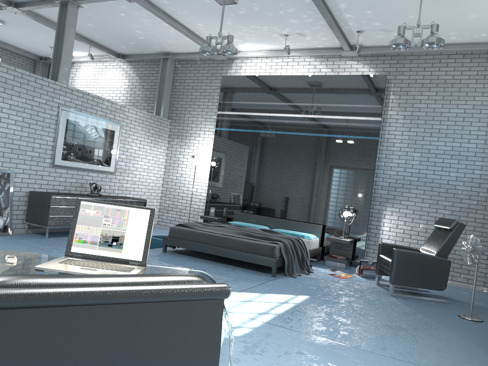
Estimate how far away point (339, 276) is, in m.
6.48
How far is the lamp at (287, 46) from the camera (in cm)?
767.4
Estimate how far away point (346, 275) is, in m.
6.62
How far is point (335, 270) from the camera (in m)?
6.94
